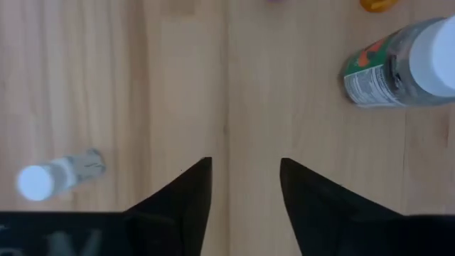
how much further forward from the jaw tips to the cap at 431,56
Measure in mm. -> The cap at 431,56: 51 millimeters.
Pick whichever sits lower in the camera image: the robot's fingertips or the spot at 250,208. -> In the camera image, the spot at 250,208 appears lower than the robot's fingertips.
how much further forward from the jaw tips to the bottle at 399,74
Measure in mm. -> The bottle at 399,74: 70 millimeters.
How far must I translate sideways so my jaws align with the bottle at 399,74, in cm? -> Close to 11.1 centimeters to the right.
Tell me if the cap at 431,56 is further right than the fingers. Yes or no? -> yes
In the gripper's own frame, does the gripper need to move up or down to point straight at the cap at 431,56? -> It's up.
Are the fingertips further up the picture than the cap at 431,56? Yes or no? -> No.
